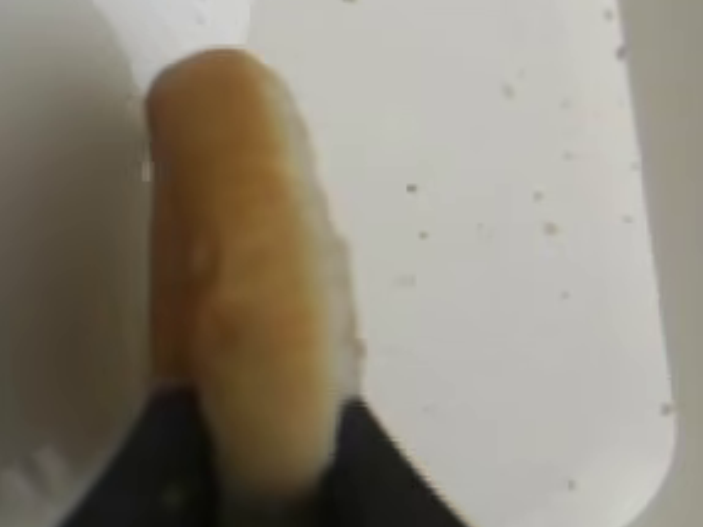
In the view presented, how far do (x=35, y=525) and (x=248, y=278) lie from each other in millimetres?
101

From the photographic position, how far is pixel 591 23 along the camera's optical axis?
0.706 ft

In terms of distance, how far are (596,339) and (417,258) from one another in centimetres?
5.3

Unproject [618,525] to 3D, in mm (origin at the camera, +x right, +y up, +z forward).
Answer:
(58, -57, 273)

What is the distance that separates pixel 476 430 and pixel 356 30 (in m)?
0.087

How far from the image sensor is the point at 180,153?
119 millimetres

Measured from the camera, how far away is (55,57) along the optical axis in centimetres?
16.3

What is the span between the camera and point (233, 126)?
11.7 centimetres

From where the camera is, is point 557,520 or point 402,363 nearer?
point 402,363

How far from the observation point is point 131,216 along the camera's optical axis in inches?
7.02

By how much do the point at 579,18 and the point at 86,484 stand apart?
11.6cm

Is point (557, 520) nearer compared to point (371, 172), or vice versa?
point (371, 172)

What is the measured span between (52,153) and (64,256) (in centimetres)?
1.6

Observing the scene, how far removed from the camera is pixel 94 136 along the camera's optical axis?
17.0 centimetres

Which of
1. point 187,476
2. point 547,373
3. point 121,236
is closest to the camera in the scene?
point 187,476

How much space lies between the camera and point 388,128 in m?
0.199

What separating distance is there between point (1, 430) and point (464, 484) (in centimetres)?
9.8

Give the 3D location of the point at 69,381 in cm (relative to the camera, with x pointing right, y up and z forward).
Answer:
(-4.3, -1.8, 18.3)

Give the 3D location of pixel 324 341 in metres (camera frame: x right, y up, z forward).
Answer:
(-0.002, -0.007, 0.107)

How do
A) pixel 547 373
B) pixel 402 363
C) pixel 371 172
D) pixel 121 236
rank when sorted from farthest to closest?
pixel 547 373 → pixel 402 363 → pixel 371 172 → pixel 121 236

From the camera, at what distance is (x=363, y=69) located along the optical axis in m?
0.192

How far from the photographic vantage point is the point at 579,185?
22.8 centimetres

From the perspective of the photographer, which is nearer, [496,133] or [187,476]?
[187,476]
